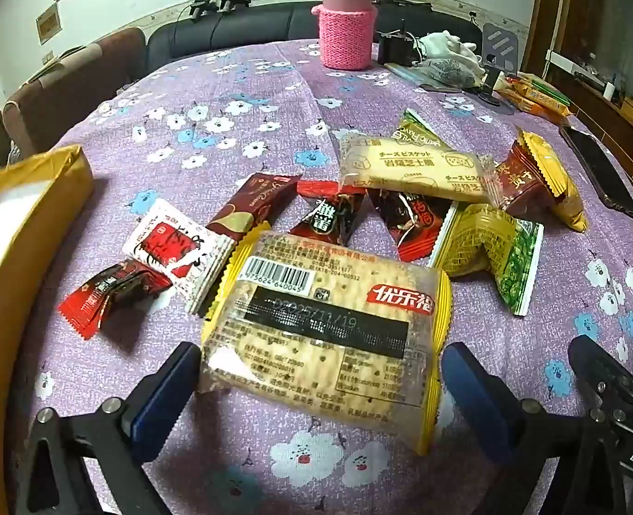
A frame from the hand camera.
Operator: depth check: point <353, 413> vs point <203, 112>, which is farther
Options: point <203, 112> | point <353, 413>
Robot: point <203, 112>
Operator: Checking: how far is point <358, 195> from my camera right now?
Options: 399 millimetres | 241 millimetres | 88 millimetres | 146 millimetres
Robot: 146 millimetres
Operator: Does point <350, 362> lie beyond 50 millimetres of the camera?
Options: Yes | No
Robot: Yes
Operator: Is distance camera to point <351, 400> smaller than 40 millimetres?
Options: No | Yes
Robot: No
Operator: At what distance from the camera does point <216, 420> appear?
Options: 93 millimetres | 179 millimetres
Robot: 93 millimetres
